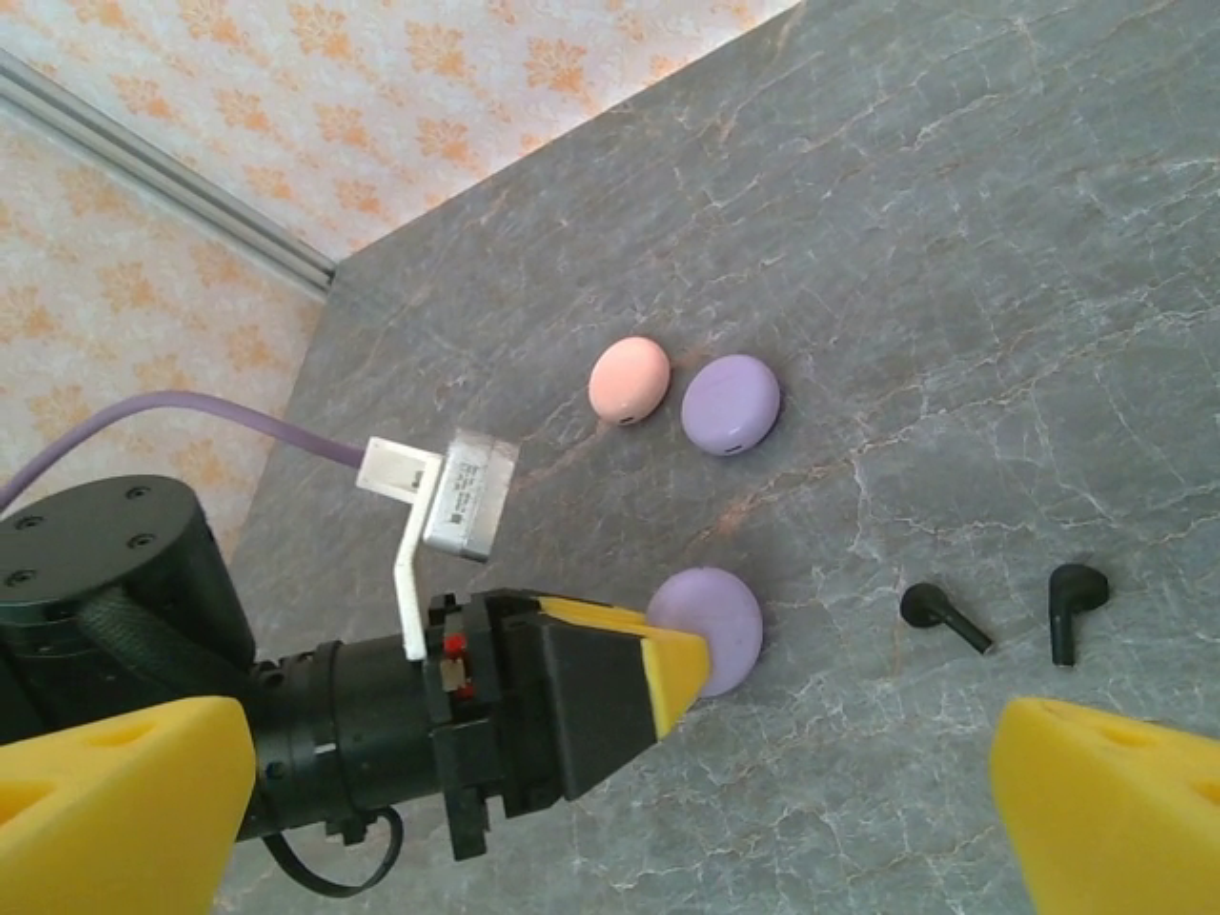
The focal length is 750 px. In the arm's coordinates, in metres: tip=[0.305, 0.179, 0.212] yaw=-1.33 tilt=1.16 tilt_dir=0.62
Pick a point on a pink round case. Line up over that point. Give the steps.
Pink round case: at (628, 378)
Spot straight below the gripper: (1045, 838)
Offset right in the image ≈ -0.136 m
Offset up in the image ≈ 0.225 m
Image right, in the arm's axes = (cos(yaw), sin(yaw)) = (cos(-1.33), sin(-1.33)) = (0.238, -0.971)
Image up, in the arm's axes = (-sin(yaw), cos(yaw)) = (0.971, 0.238)
Move = offset right × image right + offset up × image up = -0.136 × (0.238, -0.971) + 0.225 × (0.971, 0.238) = (0.186, 0.186) m
Goal = tip + move = (0.305, 0.179) + (0.186, 0.186) = (0.491, 0.365) m
Length of the move = √(0.186² + 0.186²) = 0.263 m
Lined up already (within 0.02 m)? 0.263 ≥ 0.02, so no
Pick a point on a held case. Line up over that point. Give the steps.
Held case: at (710, 626)
Spot straight below the gripper: (1045, 838)
Offset right in the image ≈ -0.091 m
Offset up in the image ≈ 0.077 m
Image right, in the arm's axes = (cos(yaw), sin(yaw)) = (cos(-1.33), sin(-1.33)) = (0.238, -0.971)
Image up, in the arm's axes = (-sin(yaw), cos(yaw)) = (0.971, 0.238)
Move = offset right × image right + offset up × image up = -0.091 × (0.238, -0.971) + 0.077 × (0.971, 0.238) = (0.053, 0.107) m
Goal = tip + move = (0.305, 0.179) + (0.053, 0.107) = (0.358, 0.286) m
Length of the move = √(0.053² + 0.107²) = 0.119 m
Lined up already (within 0.02 m)? 0.119 ≥ 0.02, so no
